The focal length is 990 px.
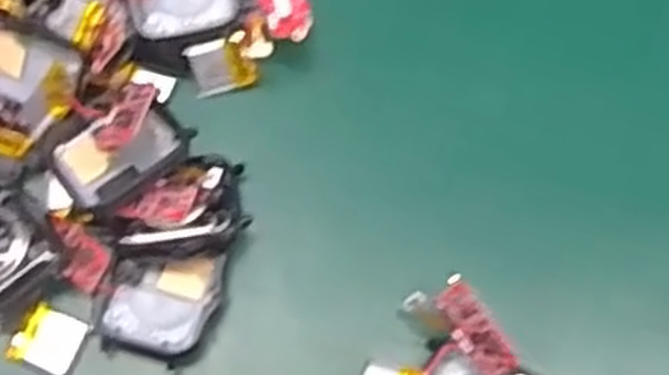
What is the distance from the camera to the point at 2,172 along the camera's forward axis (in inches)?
12.99

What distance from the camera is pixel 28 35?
1.094 ft

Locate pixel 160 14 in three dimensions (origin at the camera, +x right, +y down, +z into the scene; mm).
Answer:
(-60, -60, 338)

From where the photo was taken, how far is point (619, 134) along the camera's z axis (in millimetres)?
812

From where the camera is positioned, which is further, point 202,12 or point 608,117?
point 608,117

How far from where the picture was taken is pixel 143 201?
31.9cm

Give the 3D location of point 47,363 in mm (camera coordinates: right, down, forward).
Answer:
(-92, 56, 316)

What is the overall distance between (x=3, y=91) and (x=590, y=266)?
0.603m

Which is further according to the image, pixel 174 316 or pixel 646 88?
pixel 646 88

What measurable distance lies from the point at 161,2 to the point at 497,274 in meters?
0.559

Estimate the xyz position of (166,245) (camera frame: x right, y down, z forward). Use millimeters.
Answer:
(-54, 18, 316)

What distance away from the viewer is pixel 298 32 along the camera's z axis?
13.19 inches

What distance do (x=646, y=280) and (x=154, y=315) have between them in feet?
1.950

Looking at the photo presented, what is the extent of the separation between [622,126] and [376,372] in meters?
0.545

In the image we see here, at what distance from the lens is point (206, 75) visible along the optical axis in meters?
0.342

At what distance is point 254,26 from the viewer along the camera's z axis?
1.103ft

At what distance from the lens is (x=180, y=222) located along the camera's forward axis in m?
0.318

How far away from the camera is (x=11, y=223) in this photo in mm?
318

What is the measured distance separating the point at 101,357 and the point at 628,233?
0.593 m

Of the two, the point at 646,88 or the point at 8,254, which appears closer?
the point at 8,254

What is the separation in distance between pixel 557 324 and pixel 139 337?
0.582 meters
